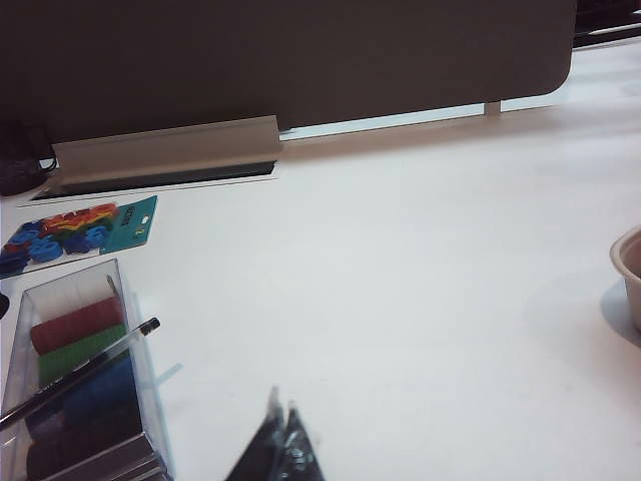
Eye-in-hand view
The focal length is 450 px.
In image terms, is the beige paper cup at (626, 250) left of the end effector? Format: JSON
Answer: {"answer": false}
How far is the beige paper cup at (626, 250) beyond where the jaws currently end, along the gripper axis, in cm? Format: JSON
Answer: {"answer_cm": 18.3}
